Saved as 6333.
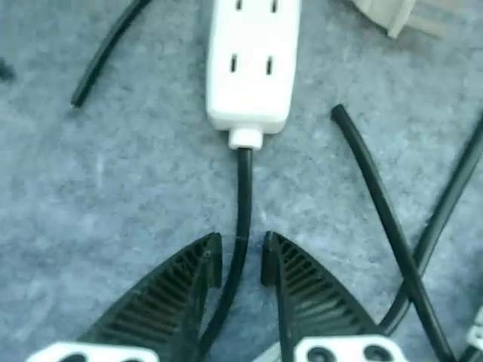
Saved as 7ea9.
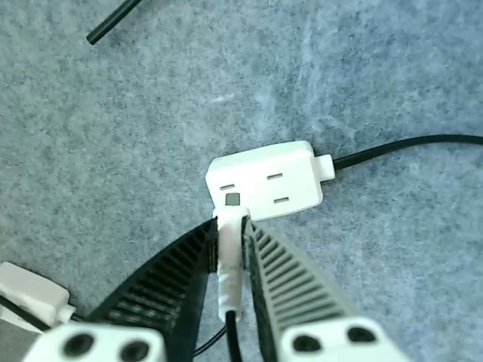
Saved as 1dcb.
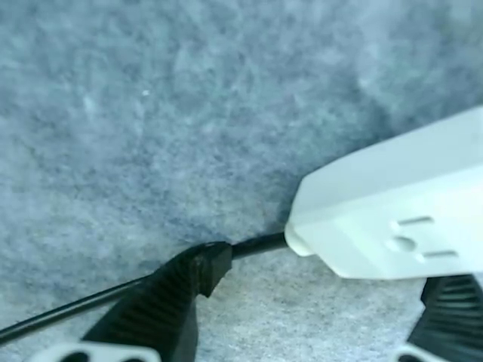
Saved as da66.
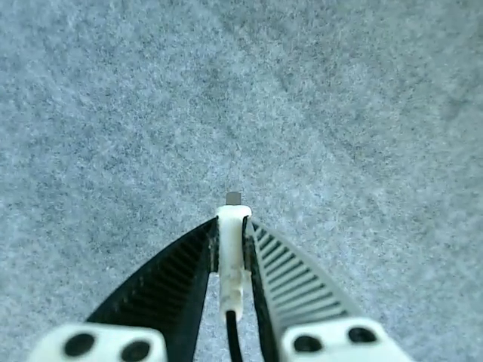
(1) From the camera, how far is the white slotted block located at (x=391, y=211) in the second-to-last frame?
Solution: Roughly 6.4 cm.
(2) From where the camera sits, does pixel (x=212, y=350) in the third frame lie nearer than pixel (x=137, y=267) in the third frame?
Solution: No
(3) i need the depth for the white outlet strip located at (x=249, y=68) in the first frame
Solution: Estimated at 12.9 cm.
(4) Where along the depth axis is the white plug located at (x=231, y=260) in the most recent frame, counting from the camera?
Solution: About 13.2 cm from the camera.
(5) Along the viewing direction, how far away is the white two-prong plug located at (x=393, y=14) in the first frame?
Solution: Looks like 14.7 cm.
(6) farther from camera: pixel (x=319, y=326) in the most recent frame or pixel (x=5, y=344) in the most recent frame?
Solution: Probably pixel (x=5, y=344) in the most recent frame.
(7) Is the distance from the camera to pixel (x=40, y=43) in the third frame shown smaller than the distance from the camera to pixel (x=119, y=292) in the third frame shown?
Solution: Yes
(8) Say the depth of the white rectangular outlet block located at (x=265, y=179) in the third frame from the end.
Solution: 15.0 cm or so.
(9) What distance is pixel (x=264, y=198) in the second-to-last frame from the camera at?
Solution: About 9.3 cm from the camera.
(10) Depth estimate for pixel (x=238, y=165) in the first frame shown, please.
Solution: Looks like 13.1 cm.
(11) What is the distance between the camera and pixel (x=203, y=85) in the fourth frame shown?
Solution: 16.7 cm or so.
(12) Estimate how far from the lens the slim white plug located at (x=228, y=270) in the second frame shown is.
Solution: 13.0 cm.
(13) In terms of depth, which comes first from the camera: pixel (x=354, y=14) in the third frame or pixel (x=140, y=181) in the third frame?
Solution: Pixel (x=354, y=14) in the third frame is nearer the lens.
